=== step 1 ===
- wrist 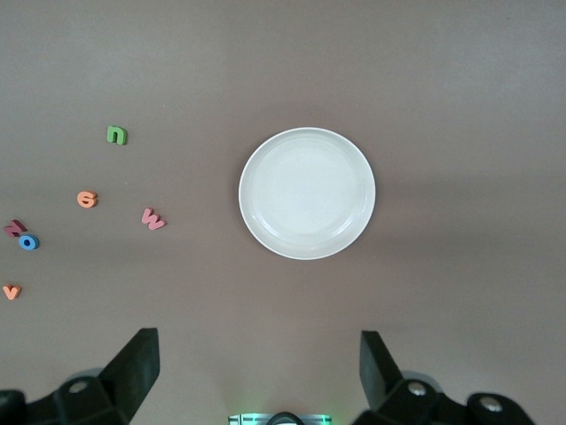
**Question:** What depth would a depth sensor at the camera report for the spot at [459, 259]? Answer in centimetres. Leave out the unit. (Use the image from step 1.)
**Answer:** 55.2

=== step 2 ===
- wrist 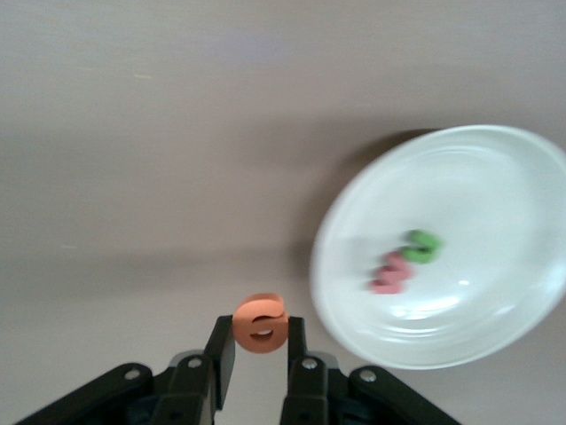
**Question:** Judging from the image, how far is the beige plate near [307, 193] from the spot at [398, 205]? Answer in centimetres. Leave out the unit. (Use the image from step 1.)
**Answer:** 14.1

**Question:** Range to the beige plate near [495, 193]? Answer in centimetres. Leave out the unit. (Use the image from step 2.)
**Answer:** 25.0

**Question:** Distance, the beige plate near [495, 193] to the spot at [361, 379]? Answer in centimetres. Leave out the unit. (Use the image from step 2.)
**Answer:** 20.5

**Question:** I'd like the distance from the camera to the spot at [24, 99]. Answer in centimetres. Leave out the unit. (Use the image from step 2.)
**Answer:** 20.9

